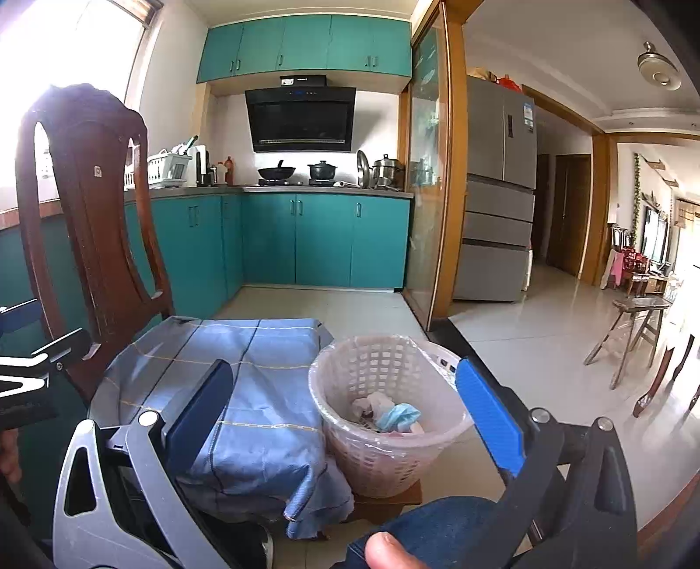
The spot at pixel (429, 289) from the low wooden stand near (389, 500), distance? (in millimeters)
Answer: 1289
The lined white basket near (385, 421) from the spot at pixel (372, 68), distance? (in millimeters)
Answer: 2303
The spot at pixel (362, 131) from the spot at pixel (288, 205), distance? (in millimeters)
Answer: 1072
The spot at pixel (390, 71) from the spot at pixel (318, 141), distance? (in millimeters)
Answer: 903
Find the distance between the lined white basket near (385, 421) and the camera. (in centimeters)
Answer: 45.4
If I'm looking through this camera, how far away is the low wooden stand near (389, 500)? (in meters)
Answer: 0.407
